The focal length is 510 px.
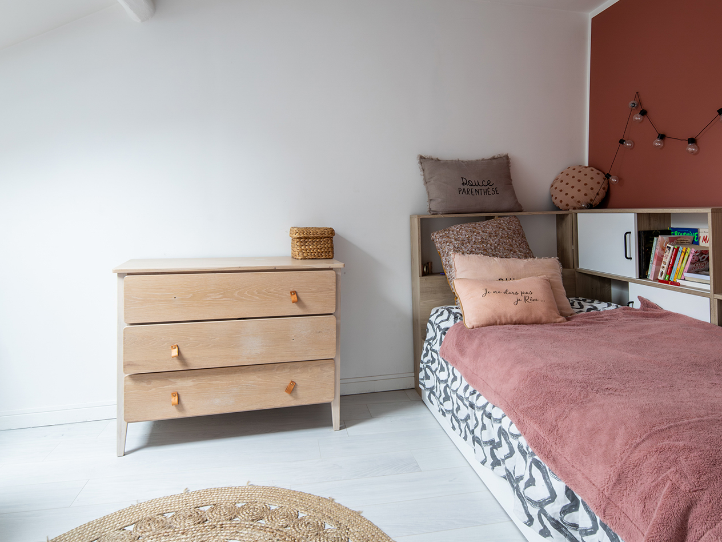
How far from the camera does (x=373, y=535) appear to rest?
166cm

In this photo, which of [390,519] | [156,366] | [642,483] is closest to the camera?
[642,483]

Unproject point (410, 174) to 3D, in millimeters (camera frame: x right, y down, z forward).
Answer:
(295, -565, 2882)

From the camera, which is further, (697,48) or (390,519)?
(697,48)

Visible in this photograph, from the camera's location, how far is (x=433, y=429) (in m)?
2.45

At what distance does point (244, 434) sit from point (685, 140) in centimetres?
261

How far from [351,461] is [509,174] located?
5.94 ft

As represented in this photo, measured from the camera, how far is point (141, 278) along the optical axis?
2166mm

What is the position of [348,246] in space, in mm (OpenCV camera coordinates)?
(-62, -146, 2843)

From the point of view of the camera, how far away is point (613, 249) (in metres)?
2.65

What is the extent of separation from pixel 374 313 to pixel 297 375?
693 millimetres

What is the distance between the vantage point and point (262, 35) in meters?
2.64

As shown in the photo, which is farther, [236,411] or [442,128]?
[442,128]

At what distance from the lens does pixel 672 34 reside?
2.45 meters

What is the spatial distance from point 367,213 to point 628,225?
1379mm

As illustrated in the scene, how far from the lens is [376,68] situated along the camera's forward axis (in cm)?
278

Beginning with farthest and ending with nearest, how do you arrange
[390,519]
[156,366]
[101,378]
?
[101,378], [156,366], [390,519]

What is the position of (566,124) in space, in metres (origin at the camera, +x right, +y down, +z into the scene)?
(1.31, -0.94, 3.08)

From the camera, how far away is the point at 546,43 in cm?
299

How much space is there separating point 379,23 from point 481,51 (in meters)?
0.64

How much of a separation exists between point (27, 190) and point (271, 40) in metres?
1.41

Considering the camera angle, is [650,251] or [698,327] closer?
[698,327]

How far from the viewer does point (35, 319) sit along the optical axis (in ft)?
8.40
